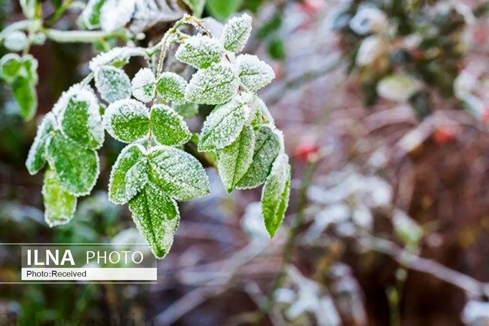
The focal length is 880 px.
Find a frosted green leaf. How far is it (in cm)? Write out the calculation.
Position in the image: (276, 194)
Opposite edges: (269, 235), (283, 153)
Span in the image = √((283 - 269)² + (235 - 153)²) = 83 px
Physical span ≈ 3.2 cm
Distance from the camera = focal length × physical span / span in the image = 880 × 3.2 / 83 = 33.9 cm
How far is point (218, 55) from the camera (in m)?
0.33
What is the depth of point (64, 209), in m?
0.38
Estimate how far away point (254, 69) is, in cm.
33.6
